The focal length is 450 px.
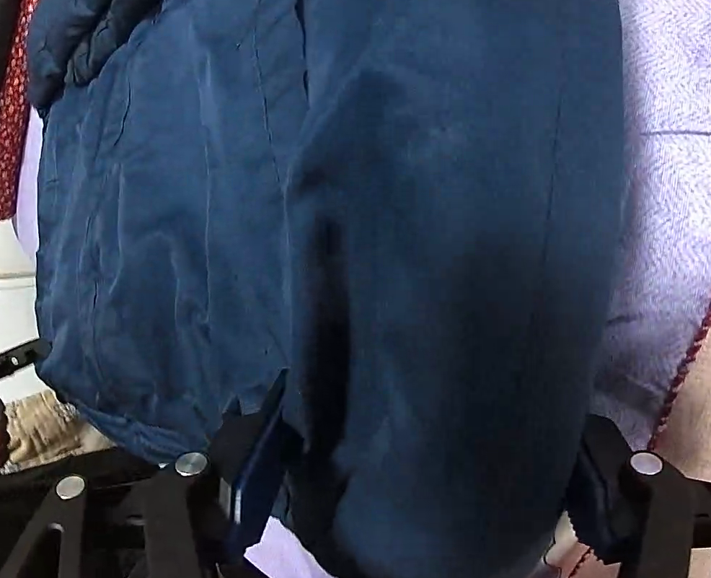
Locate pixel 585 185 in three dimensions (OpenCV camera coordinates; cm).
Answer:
(4.6, -2.1, 7.9)

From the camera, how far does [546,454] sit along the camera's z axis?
8.3cm

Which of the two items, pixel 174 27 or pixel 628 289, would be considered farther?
pixel 174 27

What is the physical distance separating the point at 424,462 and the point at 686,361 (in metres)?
0.075

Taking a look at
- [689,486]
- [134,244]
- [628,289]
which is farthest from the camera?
[134,244]

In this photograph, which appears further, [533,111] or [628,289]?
[628,289]

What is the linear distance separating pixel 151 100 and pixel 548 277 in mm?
261

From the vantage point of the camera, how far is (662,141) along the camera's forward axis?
0.301 feet

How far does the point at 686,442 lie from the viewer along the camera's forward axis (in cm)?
9.4

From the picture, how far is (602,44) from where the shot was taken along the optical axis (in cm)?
7.5

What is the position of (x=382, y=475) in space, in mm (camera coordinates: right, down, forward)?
(5, 44, 100)

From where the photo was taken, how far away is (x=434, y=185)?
0.093m

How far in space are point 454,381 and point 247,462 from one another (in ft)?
0.152

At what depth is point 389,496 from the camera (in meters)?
0.097

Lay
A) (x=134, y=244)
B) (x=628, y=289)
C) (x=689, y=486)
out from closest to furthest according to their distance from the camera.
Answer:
(x=689, y=486) < (x=628, y=289) < (x=134, y=244)

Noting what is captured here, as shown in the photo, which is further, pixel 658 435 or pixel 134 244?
pixel 134 244

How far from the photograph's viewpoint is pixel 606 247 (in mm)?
78

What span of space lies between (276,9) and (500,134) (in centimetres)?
13.8

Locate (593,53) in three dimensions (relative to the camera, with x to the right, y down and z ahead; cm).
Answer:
(5.0, -5.1, 7.6)

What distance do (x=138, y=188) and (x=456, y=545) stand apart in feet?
0.803

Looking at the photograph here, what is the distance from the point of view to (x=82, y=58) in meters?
0.336

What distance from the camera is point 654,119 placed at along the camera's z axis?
9.2 cm

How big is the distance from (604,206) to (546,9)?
4.8cm
